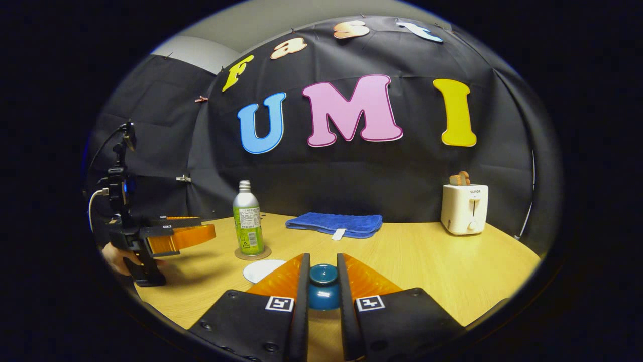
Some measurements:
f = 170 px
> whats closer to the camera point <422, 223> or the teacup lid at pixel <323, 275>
The teacup lid at pixel <323, 275>
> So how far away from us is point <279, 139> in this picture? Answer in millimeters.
715 millimeters
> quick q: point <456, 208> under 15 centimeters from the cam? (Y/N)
N
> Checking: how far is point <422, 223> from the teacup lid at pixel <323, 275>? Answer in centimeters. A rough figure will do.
58 centimeters
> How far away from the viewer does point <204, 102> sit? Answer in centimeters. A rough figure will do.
89 centimeters
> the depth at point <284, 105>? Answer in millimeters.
671 millimeters
